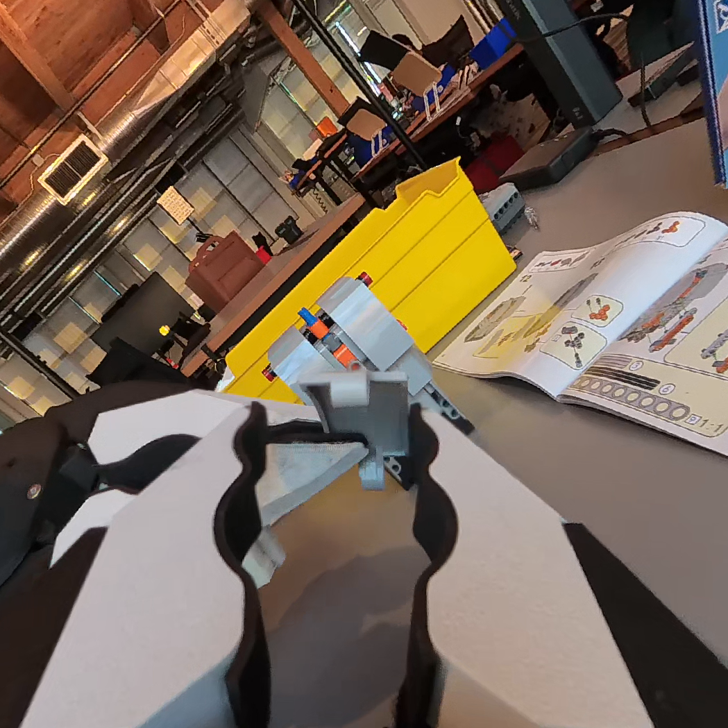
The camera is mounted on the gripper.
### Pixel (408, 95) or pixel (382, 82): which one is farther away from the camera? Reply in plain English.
Out of pixel (408, 95) and pixel (382, 82), the one further from the camera is pixel (382, 82).

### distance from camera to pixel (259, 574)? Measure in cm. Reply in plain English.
The camera depth at pixel (259, 574) is 17.9cm.

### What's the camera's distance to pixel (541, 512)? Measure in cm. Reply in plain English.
The range from the camera to pixel (541, 512) is 9.4cm.

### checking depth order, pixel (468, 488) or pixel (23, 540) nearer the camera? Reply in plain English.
Depth-wise, of pixel (468, 488) and pixel (23, 540), the nearer is pixel (468, 488).

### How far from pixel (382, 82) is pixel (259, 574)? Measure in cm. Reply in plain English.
The distance from pixel (259, 574) to pixel (382, 82) is 570.8cm.

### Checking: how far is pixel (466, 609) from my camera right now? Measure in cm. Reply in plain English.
The z-distance from the camera to pixel (466, 609) is 7.4cm.

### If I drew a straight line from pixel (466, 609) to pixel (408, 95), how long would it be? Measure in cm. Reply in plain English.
In the real scene, pixel (466, 609) and pixel (408, 95) are separated by 480.5cm, point to point.

